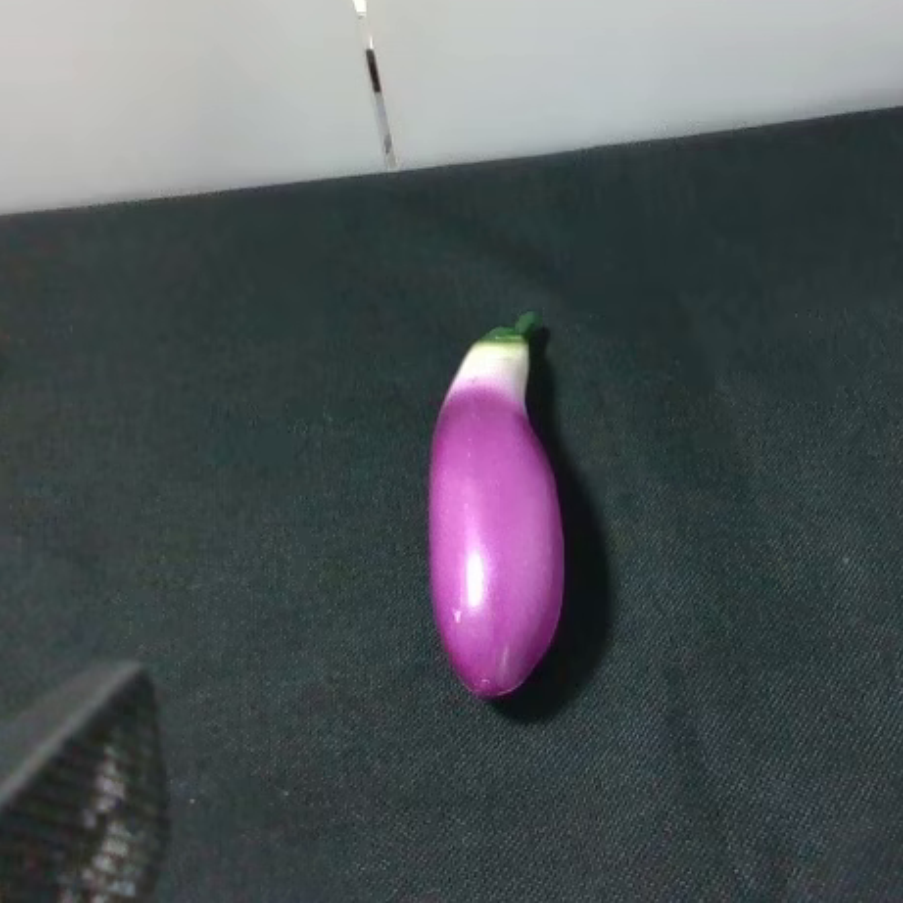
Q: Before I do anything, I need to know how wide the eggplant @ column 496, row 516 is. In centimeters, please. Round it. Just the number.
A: 5
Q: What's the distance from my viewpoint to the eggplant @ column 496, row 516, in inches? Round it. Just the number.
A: 17
